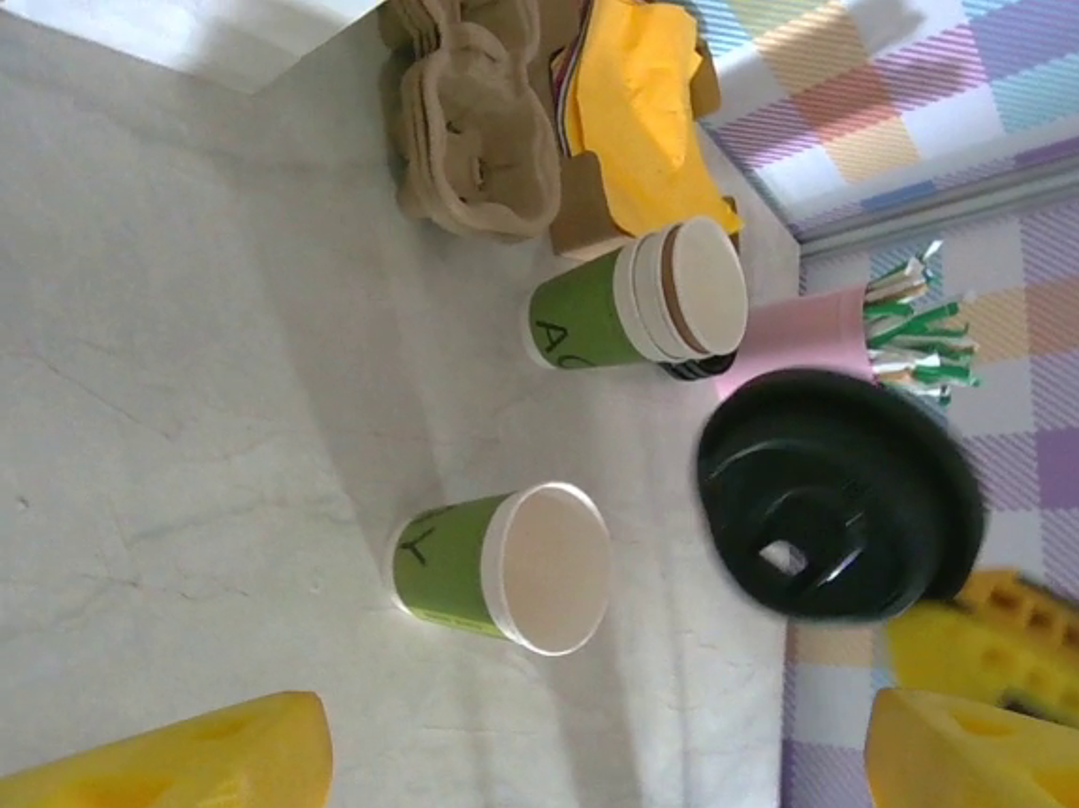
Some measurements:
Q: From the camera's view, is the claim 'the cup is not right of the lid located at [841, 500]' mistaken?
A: No.
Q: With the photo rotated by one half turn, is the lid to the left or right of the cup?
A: Left.
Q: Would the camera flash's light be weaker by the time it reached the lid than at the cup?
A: No.
